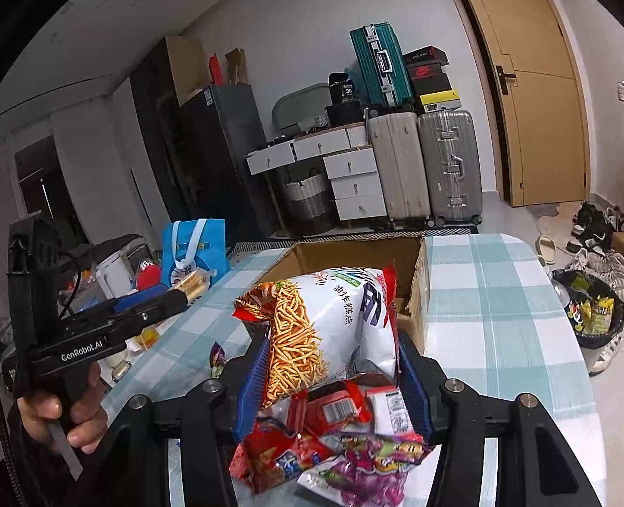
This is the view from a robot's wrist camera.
1. At what distance from the camera does the spot at (510, 104) appear?
1.7 metres from the camera.
2. How far from the camera would you say the fried-noodle snack bag at pixel (320, 330) is?
It's 0.1 metres away.
3. In this image, which is closer: the spot at (442, 232) or the spot at (135, 221)?
Closer: the spot at (442, 232)
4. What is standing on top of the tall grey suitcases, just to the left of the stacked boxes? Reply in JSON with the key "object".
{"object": "teal suitcase"}
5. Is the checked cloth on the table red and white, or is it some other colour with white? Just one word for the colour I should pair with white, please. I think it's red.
Blue
6. Measure the fried-noodle snack bag at pixel (320, 330) to the spot at (510, 104), straight line.
Somewhere around 2.8 metres.
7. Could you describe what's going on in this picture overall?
A black gripper is holding a snack bag in front of an open cardboard box on a table with a checked cloth, with more colourful snack packets below it. A hand holds another black device at the left. Behind the table are a white desk with drawers, several suitcases, a dark cabinet and a wooden door, with shoes on the floor at the right.
